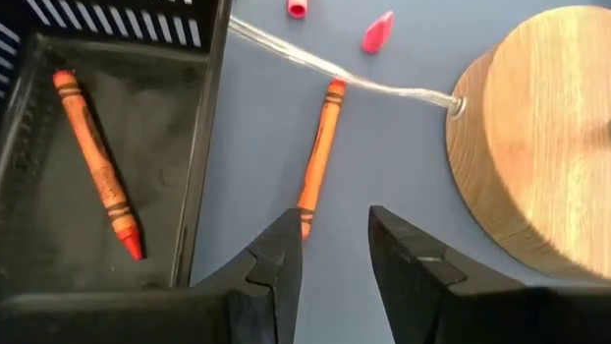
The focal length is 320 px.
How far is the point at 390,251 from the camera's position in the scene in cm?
8.4

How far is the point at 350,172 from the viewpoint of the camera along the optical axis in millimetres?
164

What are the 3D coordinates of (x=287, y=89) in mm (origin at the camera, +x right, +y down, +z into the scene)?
(-10, -43, 170)

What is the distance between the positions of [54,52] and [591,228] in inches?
10.31

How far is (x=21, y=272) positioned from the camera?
13.2cm

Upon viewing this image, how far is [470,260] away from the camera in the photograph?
2.69 inches

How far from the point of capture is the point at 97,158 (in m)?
0.14

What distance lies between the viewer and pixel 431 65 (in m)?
0.19

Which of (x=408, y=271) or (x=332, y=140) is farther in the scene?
(x=332, y=140)

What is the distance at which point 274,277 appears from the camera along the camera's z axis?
0.204 ft

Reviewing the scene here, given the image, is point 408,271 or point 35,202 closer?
point 408,271

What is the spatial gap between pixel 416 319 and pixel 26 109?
18.3 cm

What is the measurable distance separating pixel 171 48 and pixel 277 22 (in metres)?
0.06

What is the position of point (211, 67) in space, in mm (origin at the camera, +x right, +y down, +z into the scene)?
(-34, -38, 114)

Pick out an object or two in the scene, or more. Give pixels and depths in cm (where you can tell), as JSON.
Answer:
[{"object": "black tray", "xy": [201, 143]}, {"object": "red-orange crayon", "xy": [93, 163], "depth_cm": 13.9}]

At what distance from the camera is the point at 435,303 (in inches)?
2.45

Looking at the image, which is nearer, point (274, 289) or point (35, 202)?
point (274, 289)

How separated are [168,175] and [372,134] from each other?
0.10m
